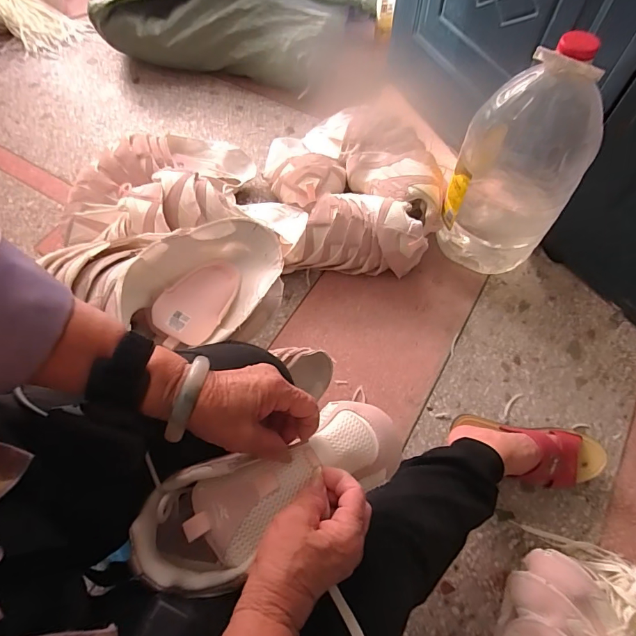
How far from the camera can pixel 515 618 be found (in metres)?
0.506

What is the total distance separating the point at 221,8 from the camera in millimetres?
1037

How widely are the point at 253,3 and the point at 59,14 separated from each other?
2.269 ft

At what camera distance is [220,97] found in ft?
3.712

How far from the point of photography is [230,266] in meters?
0.555

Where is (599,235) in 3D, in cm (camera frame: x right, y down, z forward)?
(52.3, -15.3, 75.2)

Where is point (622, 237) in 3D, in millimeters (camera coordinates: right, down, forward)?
(543, -143, 722)

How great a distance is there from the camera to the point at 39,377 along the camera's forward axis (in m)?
0.258

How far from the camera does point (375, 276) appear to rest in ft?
2.762

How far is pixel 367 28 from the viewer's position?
4.102ft

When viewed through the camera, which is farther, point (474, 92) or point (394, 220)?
point (474, 92)

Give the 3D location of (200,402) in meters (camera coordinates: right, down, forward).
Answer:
(-0.084, 0.060, 0.288)

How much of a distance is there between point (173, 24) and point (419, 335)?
3.298ft

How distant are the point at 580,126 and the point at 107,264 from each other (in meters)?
0.685

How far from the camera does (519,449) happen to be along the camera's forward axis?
590mm

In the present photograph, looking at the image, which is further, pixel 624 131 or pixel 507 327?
pixel 507 327

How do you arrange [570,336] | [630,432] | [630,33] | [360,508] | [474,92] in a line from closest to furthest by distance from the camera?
[360,508]
[630,33]
[630,432]
[570,336]
[474,92]

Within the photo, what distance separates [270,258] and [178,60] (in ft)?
2.855

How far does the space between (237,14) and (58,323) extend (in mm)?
1115

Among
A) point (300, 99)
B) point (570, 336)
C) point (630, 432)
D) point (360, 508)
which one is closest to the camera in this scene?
point (360, 508)

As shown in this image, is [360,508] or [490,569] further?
[490,569]

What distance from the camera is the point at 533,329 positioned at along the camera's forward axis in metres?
0.791

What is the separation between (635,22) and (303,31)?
773 mm
